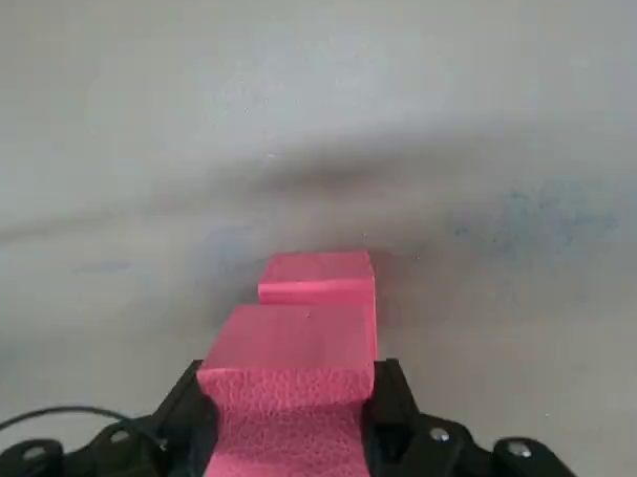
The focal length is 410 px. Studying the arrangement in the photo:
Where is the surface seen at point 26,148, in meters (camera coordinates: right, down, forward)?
(-0.187, -0.058, 0.261)

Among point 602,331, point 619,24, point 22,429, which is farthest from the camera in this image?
point 22,429

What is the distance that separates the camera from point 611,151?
251 mm

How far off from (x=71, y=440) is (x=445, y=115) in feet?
1.179

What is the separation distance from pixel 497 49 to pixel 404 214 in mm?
111

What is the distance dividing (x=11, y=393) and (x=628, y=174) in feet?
1.497

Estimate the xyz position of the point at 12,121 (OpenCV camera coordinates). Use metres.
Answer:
(-0.193, -0.074, 0.257)

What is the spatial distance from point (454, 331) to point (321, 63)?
7.76 inches

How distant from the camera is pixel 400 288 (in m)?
0.274

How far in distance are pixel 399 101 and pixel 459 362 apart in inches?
7.20

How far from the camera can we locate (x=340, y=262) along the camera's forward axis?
24.1 centimetres

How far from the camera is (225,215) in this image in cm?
26.7

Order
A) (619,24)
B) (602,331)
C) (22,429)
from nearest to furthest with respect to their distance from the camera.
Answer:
(619,24) → (602,331) → (22,429)

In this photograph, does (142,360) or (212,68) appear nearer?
(212,68)

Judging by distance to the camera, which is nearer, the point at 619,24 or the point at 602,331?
the point at 619,24

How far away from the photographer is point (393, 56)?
0.242 meters

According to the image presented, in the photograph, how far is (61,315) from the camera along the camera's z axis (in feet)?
0.937

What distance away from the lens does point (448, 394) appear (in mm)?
291

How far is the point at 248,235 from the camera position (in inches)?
10.59

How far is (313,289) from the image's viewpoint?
0.207 meters

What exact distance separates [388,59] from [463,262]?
0.137 m

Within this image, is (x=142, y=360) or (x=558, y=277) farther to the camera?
(x=142, y=360)

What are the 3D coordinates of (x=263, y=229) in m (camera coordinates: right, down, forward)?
(-0.036, -0.006, 0.268)
